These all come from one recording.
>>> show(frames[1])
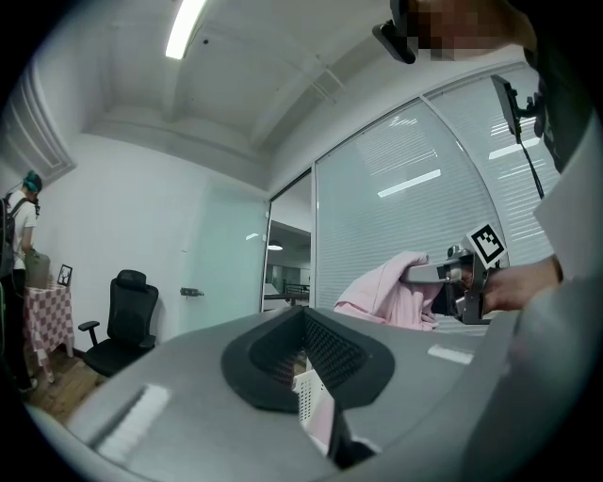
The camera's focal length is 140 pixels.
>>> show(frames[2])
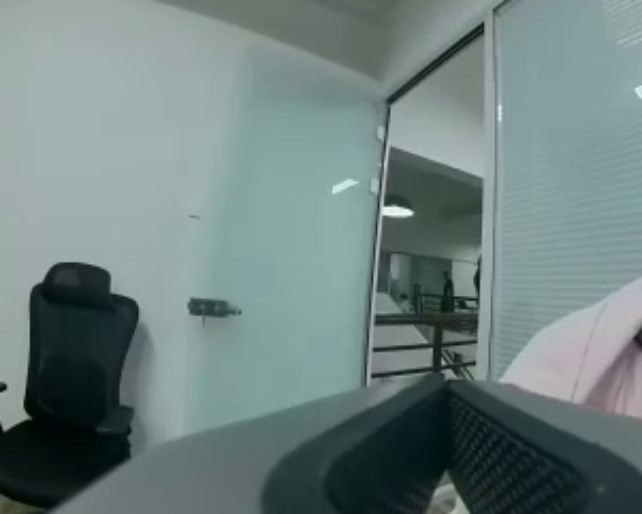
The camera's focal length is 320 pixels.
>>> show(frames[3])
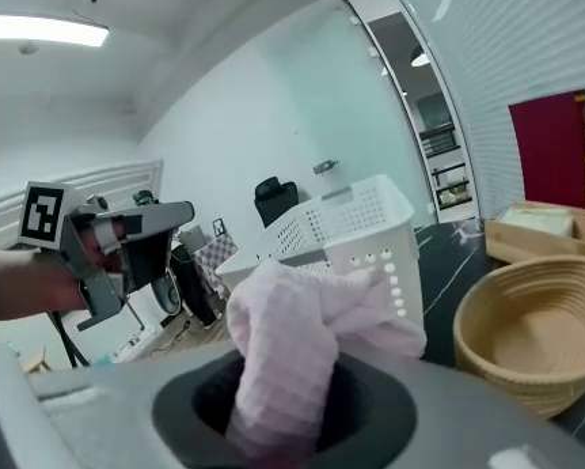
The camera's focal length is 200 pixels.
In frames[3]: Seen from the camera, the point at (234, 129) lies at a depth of 201.5 cm.
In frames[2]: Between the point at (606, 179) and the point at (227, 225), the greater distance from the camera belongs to the point at (227, 225).
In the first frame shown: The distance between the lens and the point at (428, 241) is 55.7 cm.
